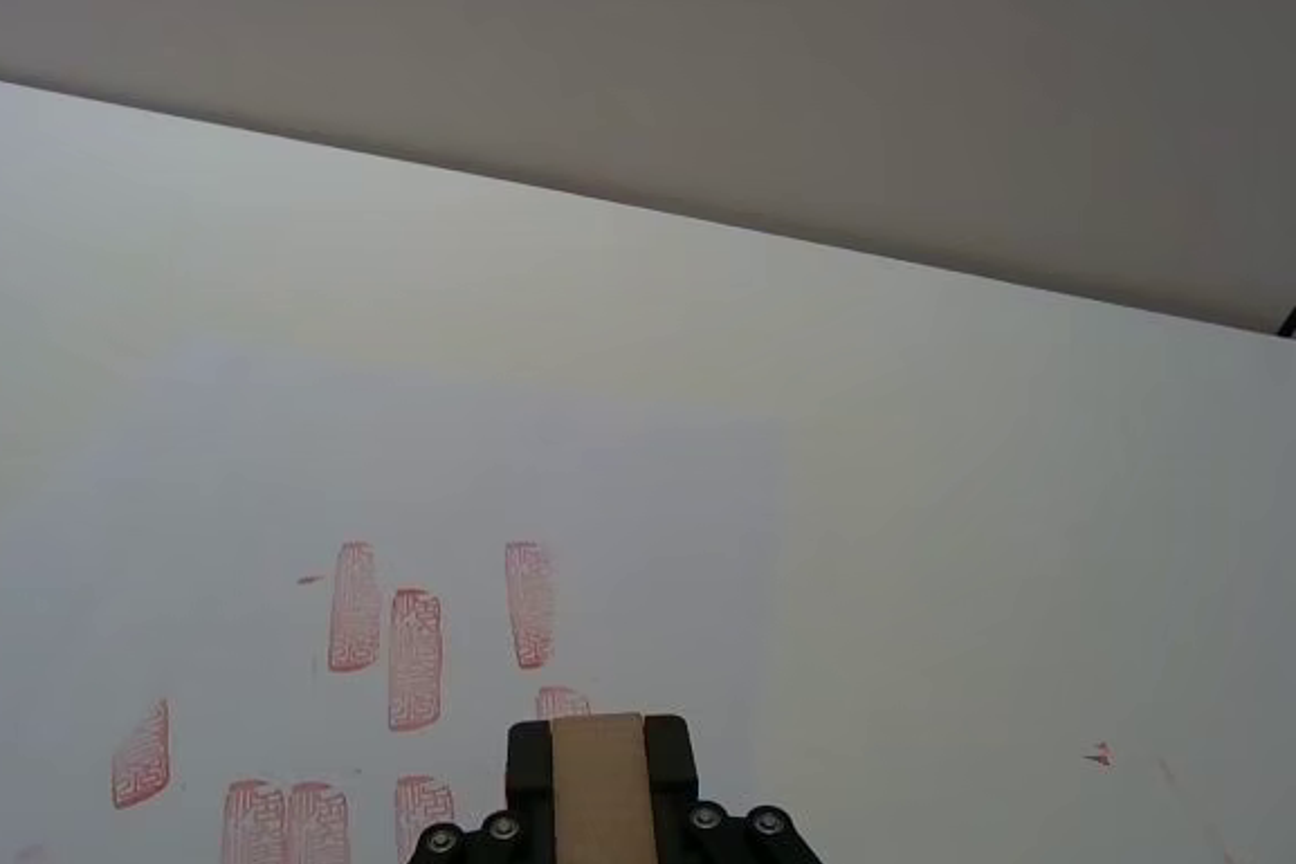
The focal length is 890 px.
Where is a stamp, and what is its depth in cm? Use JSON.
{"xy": [605, 822], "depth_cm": 15.2}
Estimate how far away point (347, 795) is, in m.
0.187
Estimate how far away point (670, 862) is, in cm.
14.4
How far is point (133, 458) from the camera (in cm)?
25.6
